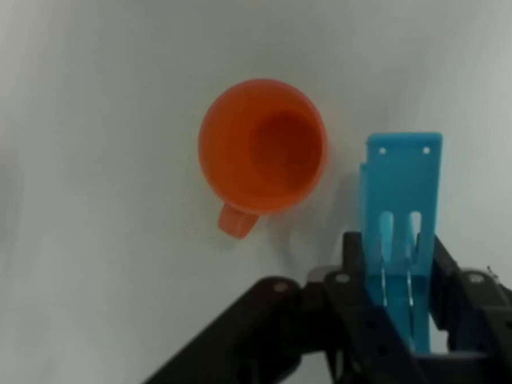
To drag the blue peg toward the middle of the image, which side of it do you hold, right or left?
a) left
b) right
a

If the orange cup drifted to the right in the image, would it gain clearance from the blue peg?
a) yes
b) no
b

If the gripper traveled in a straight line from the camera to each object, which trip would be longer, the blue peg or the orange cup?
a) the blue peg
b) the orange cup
b

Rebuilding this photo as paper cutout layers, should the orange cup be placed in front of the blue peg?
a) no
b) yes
a

